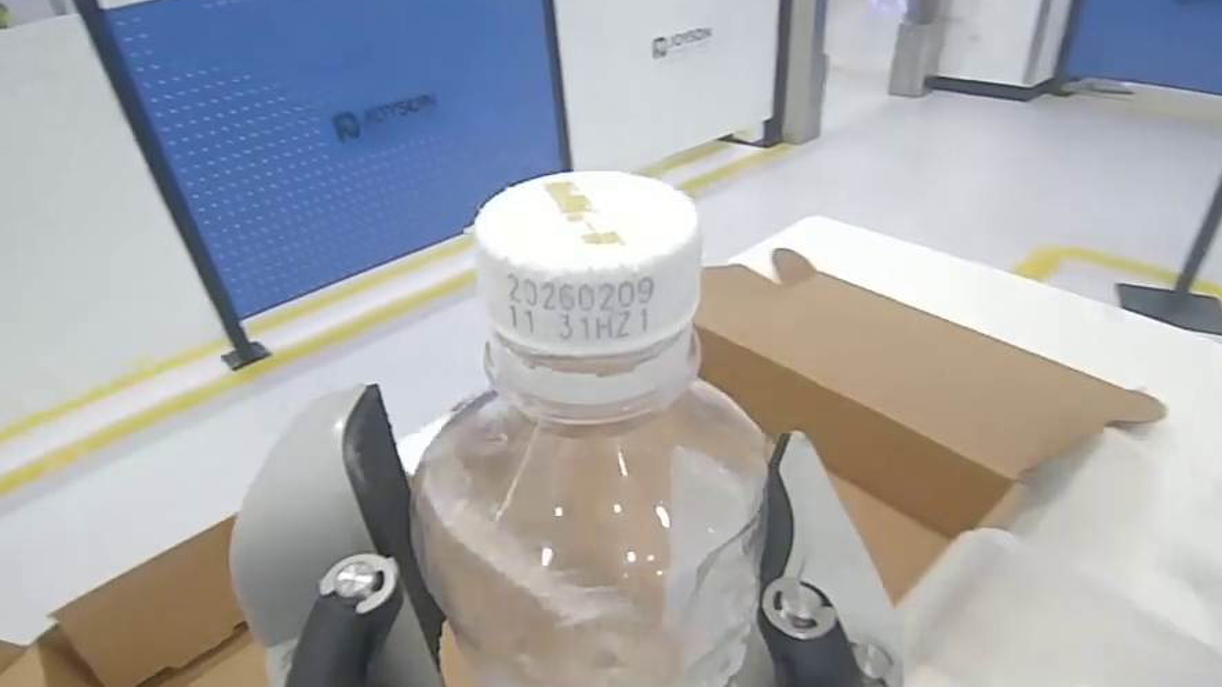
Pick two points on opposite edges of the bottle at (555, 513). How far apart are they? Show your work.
Real size ≈ 5.9 cm
Opposite edges: (412, 501), (760, 532)
Apparent size = √((760 - 412)² + (532 - 501)²) = 349 px
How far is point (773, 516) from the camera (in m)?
0.114
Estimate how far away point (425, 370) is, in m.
2.072
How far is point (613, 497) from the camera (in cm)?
10.2
